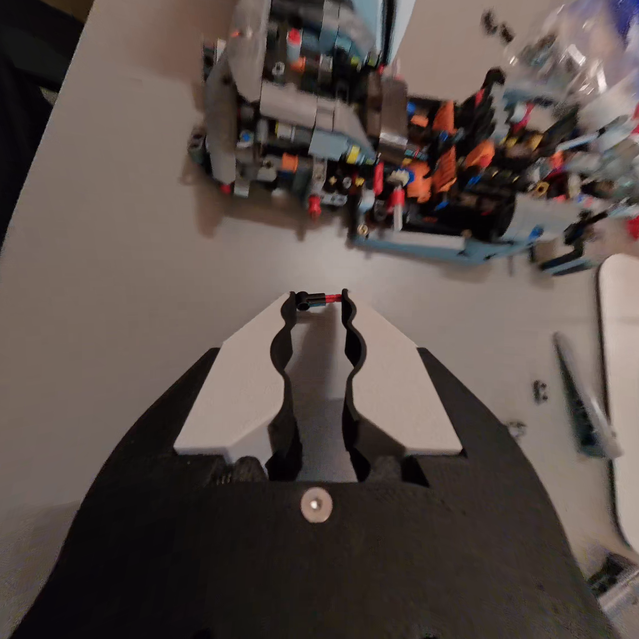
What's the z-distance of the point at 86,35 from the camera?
0.152 metres
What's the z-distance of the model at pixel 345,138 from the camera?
0.125 metres
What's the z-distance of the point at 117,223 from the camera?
0.141 metres
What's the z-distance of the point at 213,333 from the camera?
0.145 metres
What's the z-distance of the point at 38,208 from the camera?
0.133 metres
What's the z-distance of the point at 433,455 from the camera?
0.062 metres
